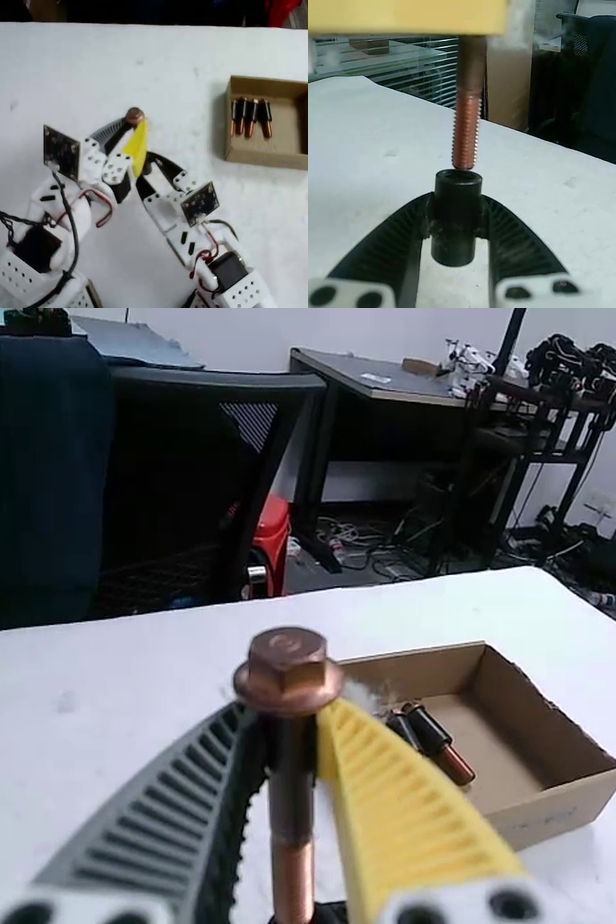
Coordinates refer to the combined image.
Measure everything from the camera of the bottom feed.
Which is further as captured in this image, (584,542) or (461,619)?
(584,542)

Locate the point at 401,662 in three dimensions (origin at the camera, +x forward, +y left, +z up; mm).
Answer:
(439, -72, -36)

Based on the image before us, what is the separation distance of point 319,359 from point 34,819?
219.5cm

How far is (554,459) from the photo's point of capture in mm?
2379

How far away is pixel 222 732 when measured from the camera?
4.38 inches

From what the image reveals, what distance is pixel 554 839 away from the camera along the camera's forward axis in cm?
37.3

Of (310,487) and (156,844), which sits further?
(310,487)

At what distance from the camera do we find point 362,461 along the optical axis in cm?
270.0

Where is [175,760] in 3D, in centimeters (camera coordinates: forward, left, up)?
(10.3, 2.3, -2.6)

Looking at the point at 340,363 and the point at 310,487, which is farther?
the point at 310,487

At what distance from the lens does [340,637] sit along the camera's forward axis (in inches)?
21.59

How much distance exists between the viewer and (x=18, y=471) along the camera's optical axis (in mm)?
465

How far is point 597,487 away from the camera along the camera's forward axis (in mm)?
2936

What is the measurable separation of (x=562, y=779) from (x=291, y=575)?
194.0 centimetres

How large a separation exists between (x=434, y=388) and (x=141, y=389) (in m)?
2.002

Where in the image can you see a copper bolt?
(289, 674)

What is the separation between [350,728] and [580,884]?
0.313 m

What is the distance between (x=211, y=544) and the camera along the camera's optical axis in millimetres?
816
